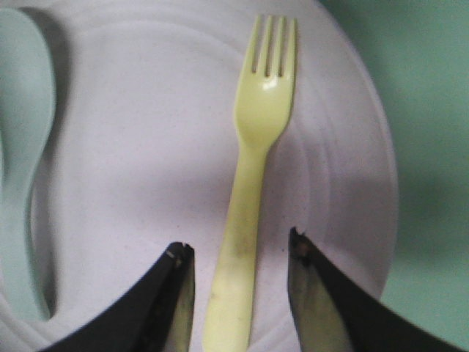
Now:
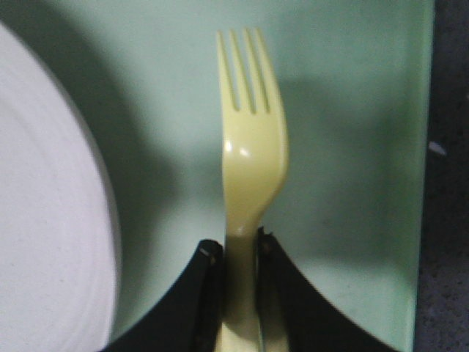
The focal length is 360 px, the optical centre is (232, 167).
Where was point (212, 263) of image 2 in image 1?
on the gripper
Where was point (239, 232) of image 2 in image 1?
moved
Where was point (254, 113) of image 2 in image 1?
moved
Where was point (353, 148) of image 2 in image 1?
out of view
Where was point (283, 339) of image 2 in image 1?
on the gripper
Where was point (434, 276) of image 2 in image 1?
out of view
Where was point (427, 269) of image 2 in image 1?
out of view
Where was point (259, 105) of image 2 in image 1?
moved
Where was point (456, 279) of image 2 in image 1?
out of view
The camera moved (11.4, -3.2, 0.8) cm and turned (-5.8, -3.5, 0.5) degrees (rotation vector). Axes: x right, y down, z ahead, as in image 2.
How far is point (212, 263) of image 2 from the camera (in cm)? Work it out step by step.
In image 1: it moves with the camera, so can't triangulate
Depth by eye ~ 9.5 cm
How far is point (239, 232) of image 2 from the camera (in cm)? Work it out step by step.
In image 1: it moved, so can't triangulate
Depth by eye ~ 11.0 cm
